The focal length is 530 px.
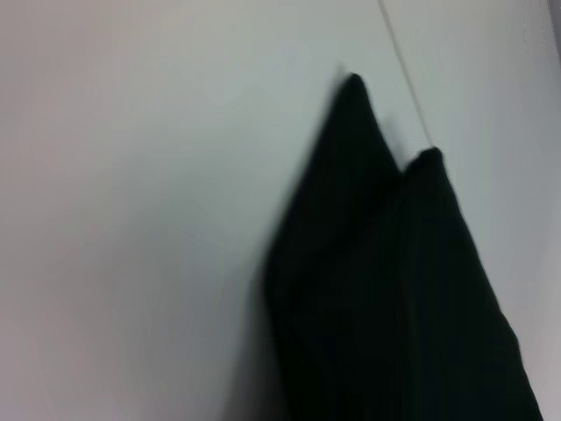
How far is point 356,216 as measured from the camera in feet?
0.74

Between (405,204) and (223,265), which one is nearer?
(223,265)

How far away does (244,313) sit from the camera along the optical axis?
0.17 meters

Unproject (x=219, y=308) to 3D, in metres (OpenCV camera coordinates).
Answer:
(-0.017, 0.029, 0.162)

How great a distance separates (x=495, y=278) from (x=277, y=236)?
27.6 cm

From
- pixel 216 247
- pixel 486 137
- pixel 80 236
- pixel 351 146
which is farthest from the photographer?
pixel 486 137

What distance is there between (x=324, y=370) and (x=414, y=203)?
0.10 metres

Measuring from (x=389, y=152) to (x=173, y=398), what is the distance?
16.7 centimetres

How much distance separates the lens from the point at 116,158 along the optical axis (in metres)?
0.14

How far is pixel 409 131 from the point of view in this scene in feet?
0.99

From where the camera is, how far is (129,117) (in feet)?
0.46

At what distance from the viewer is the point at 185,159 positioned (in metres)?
0.16

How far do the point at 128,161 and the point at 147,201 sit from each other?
1.2 centimetres

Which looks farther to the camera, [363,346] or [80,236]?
[363,346]

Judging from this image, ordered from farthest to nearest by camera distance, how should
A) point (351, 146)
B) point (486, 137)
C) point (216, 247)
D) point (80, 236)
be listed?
1. point (486, 137)
2. point (351, 146)
3. point (216, 247)
4. point (80, 236)

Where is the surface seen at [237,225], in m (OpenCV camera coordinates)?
(-0.012, 0.004, 0.173)

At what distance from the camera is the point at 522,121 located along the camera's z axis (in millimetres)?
537

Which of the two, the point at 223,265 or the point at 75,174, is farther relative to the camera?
the point at 223,265

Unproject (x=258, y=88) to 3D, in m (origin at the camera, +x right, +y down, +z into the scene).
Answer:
(-0.006, -0.044, 0.189)

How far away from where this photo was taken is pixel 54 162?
0.402ft

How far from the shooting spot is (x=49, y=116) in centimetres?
12.3

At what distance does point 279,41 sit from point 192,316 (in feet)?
0.36
